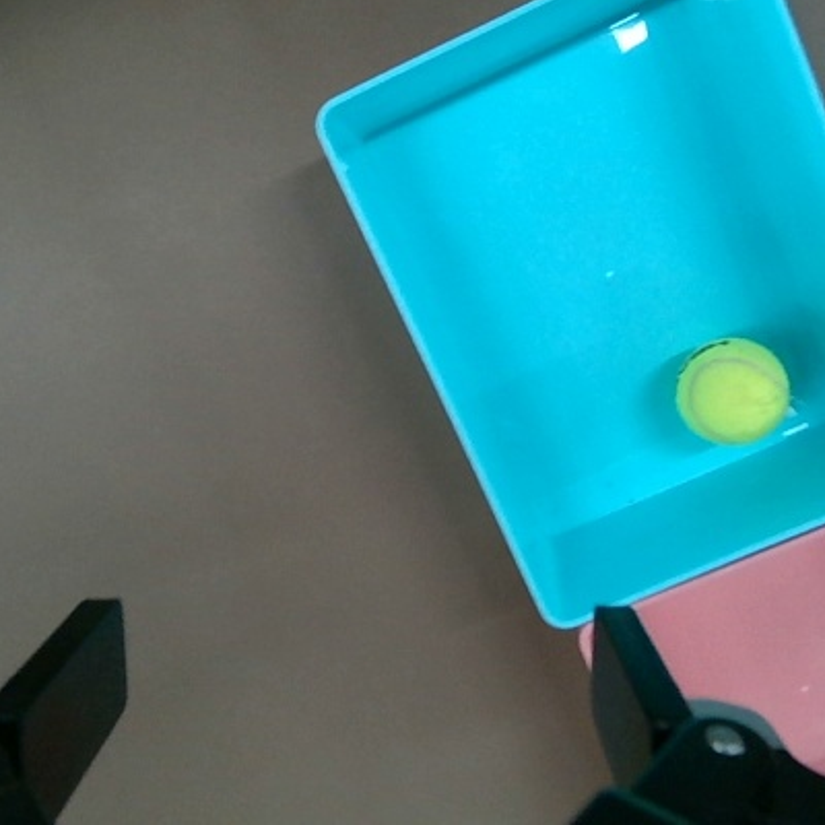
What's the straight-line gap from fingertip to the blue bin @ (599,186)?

Around 402mm, I'd say.

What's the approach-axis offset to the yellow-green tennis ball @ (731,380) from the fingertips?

307mm.

